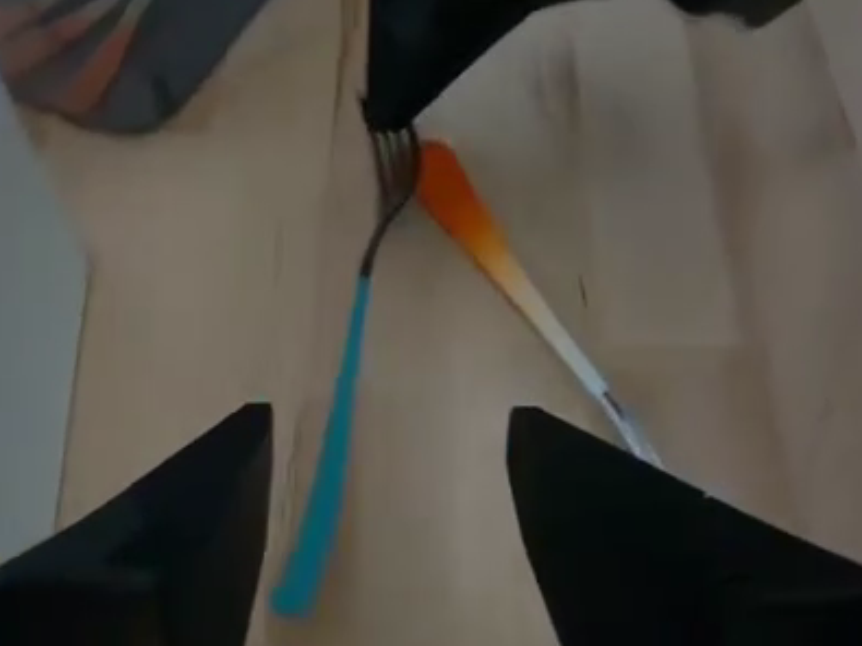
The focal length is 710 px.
- is the robot's hand on the left or right of the white bin at pixel x=20, y=339 in this shot?
= right
- Can you tell me if the blue-handled fork at pixel x=339, y=415 is right or left of the white bin at pixel x=20, y=339 in this shot?
= right
- Does moving the gripper forward 5 centimetres result in the fingertips passing the white bin at pixel x=20, y=339? Yes or no?
= no
